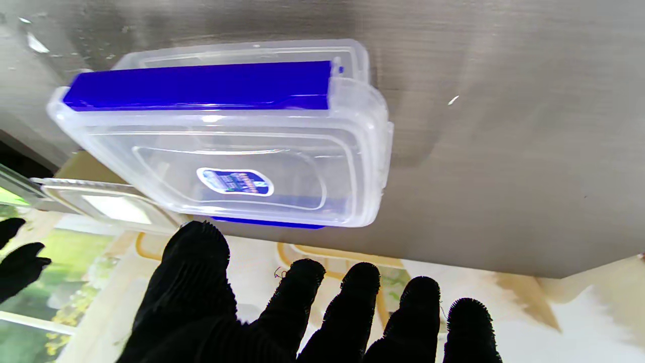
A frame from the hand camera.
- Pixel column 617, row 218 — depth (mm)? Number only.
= 300
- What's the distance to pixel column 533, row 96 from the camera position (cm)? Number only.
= 18.4
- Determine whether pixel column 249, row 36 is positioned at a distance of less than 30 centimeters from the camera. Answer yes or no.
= Yes
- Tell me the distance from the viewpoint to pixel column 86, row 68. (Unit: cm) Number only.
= 22.8
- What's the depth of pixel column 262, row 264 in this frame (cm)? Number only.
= 49.5
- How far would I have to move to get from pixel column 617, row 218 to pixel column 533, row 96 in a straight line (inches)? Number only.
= 9.5
